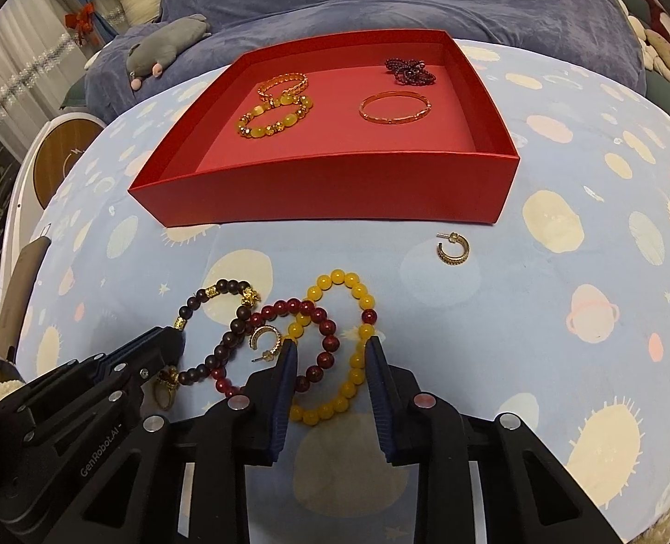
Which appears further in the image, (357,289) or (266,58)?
(266,58)

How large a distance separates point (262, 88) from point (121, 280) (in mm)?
256

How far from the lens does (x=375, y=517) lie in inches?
3.56

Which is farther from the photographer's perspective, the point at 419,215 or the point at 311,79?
the point at 311,79

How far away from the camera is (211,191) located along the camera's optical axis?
15.5cm

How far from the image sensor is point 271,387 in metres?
0.088

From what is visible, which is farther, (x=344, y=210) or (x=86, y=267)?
(x=86, y=267)

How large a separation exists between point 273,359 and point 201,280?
0.074 meters

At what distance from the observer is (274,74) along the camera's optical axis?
289 millimetres

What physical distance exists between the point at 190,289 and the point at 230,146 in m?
0.144

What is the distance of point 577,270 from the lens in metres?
0.121

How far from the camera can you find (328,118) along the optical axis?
0.224 meters

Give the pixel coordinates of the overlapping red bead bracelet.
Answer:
[330,344]

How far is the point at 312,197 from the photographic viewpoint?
15.0cm

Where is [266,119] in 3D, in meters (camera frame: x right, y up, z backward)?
(-0.066, 0.148, -0.245)

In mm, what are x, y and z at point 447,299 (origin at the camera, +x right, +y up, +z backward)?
(55, -13, -133)

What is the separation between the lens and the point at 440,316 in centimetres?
13.0

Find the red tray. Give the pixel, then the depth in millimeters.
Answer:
[330, 188], 143 millimeters

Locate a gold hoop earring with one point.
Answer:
(267, 338)

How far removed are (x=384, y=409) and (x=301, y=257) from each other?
4.00 inches
